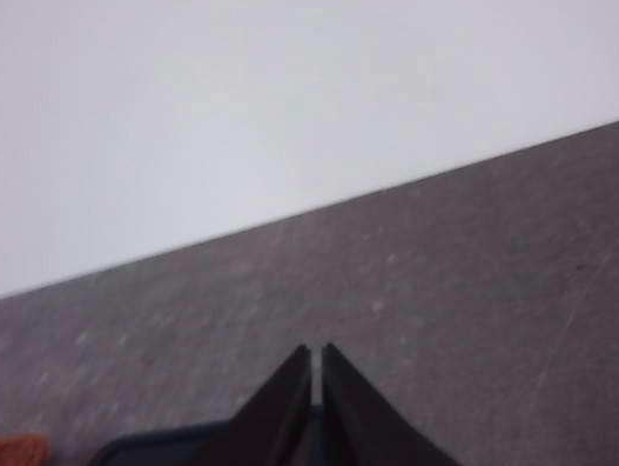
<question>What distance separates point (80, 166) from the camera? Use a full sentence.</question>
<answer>The distance from the camera to point (80, 166) comes out to 82.3 centimeters.</answer>
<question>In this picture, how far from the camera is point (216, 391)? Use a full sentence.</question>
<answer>The distance from the camera to point (216, 391) comes out to 51.4 centimeters.</answer>
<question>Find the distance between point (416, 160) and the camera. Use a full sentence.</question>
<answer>From the lens, point (416, 160) is about 75.6 centimeters away.</answer>
